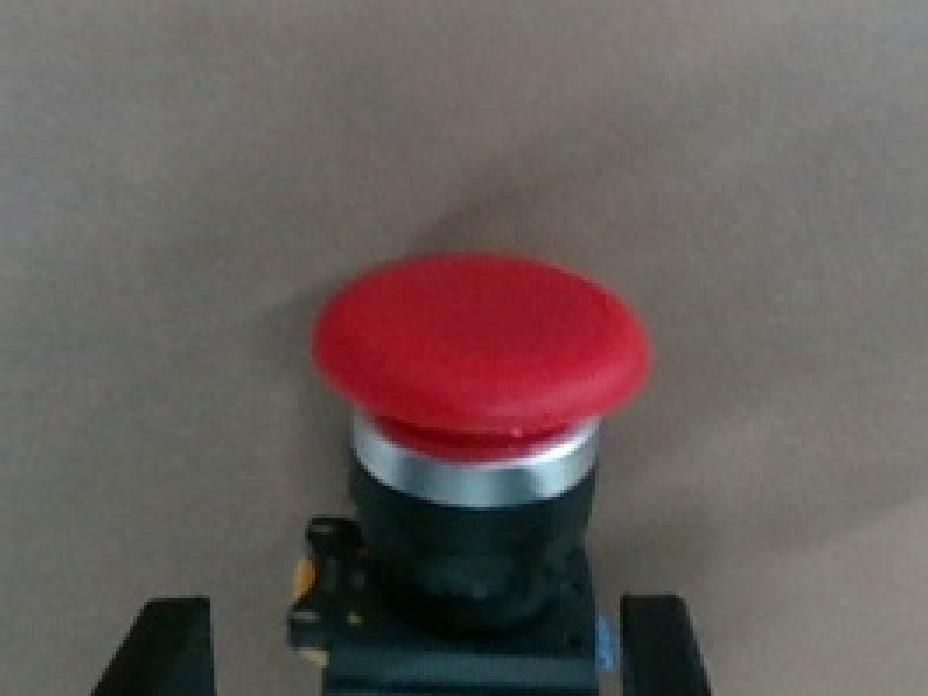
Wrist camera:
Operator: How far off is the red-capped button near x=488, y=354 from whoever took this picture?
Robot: It's about 156 millimeters away.
